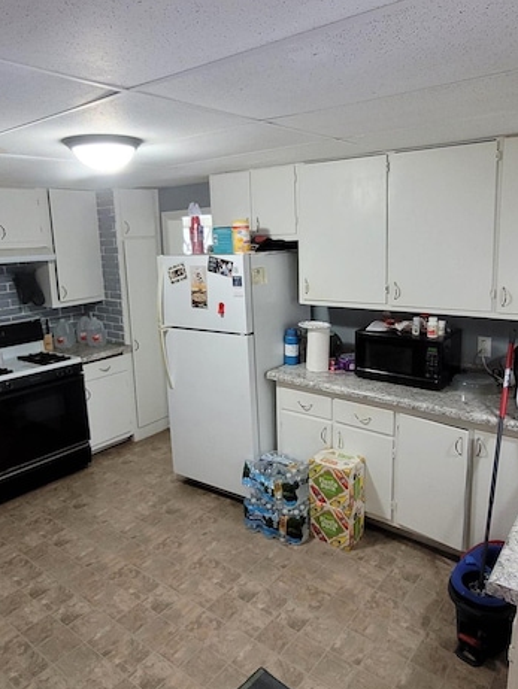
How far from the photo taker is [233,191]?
134 inches

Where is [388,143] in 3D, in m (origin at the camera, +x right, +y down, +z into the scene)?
(0.67, -1.03, 2.53)

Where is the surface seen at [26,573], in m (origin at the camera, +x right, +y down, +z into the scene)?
(-1.27, 1.25, 2.84)

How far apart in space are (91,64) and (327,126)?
3.57ft

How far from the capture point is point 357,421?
2906 mm

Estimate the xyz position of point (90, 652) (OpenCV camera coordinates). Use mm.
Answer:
(-737, 1349, 2282)

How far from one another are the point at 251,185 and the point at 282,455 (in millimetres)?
1765

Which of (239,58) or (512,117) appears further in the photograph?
(512,117)

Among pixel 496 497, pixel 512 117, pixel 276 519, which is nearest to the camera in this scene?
pixel 512 117

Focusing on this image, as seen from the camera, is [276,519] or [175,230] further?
[175,230]

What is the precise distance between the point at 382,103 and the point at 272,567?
7.60 feet

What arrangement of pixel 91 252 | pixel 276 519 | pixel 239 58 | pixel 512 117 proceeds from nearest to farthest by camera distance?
pixel 239 58 < pixel 512 117 < pixel 276 519 < pixel 91 252

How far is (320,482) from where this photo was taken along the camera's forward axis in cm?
287

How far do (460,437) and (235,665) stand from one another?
146 cm

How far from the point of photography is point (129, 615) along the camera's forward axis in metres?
2.48

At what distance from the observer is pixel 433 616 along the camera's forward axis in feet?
7.74

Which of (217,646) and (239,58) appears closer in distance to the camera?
(239,58)

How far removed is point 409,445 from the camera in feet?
8.92

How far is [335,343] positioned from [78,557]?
6.65 ft

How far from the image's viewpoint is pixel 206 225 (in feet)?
11.3

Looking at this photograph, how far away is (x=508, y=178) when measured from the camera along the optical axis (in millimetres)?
2377

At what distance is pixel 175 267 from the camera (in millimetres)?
3346

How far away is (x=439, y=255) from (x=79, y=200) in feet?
9.53
